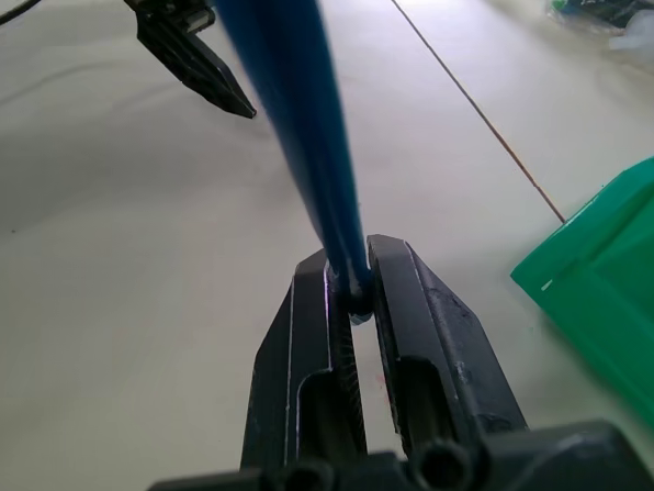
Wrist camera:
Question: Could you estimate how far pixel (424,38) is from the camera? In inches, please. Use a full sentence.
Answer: The distance from the camera to pixel (424,38) comes out to 15.5 inches.

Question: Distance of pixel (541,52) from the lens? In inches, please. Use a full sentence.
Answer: Looking through the camera, pixel (541,52) is about 15.3 inches away.

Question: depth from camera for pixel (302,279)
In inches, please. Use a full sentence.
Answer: From the viewpoint of this photo, pixel (302,279) is 3.3 inches away.

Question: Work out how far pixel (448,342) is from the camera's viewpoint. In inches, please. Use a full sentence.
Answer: The z-distance from the camera to pixel (448,342) is 2.6 inches.

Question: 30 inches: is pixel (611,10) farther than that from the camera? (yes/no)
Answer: no

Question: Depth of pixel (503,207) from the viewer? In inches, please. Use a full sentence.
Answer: The z-distance from the camera to pixel (503,207) is 11.1 inches.

